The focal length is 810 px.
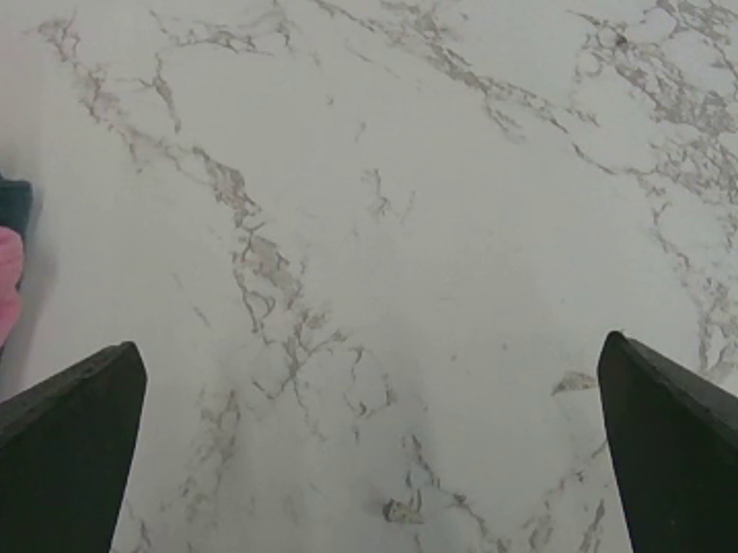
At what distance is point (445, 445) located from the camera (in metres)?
0.221

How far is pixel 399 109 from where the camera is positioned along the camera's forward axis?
0.279 metres

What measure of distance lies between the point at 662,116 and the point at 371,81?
10.3 centimetres

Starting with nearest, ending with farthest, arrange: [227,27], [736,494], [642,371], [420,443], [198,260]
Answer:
1. [736,494]
2. [642,371]
3. [420,443]
4. [198,260]
5. [227,27]

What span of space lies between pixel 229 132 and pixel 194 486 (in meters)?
0.119

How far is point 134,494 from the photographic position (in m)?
0.213

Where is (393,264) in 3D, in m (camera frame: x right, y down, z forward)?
(0.008, -0.004, 0.249)

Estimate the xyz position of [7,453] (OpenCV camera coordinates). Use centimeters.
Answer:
(-4.3, 2.1, 9.6)

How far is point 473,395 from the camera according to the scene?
22.8 cm

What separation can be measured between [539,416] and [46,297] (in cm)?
14.8

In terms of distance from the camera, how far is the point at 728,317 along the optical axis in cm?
24.2

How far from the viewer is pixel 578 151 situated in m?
0.272

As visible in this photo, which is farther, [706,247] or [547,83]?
[547,83]

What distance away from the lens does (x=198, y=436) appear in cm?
22.1

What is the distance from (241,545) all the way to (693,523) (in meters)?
0.131

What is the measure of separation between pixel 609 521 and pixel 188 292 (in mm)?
135

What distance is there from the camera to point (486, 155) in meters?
0.270

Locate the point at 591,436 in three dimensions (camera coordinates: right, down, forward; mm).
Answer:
(61, 44, 223)

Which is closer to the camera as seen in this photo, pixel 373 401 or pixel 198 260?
pixel 373 401

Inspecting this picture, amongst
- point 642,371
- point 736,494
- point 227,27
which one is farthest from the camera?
point 227,27

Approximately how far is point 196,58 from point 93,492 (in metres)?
0.199

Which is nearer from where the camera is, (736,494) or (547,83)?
(736,494)

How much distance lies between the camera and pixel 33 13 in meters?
0.297
